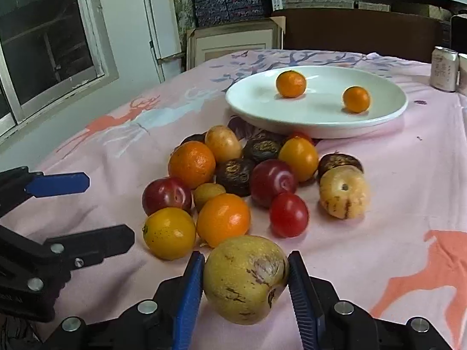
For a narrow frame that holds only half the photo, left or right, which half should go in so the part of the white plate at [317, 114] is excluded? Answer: left
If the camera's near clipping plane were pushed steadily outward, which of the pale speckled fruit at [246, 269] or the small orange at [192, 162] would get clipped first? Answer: the pale speckled fruit
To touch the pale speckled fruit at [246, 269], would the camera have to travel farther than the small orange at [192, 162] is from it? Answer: no
